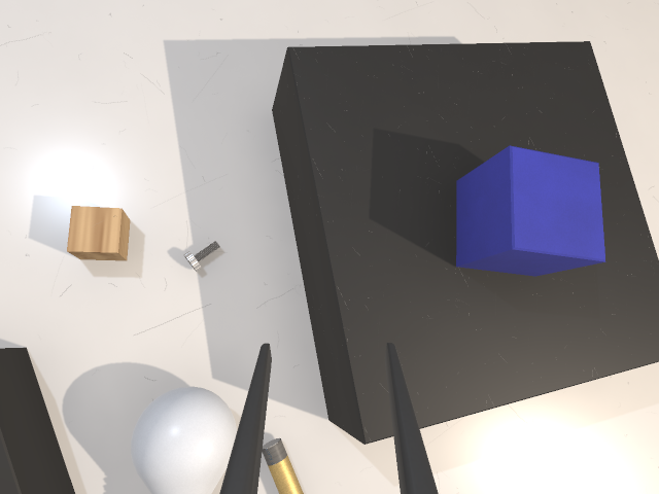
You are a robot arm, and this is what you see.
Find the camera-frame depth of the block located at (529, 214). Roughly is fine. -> Around 0.23 meters
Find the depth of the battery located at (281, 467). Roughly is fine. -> Around 0.29 meters
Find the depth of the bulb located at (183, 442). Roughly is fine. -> Around 0.24 meters
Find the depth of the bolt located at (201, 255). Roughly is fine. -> Around 0.31 meters
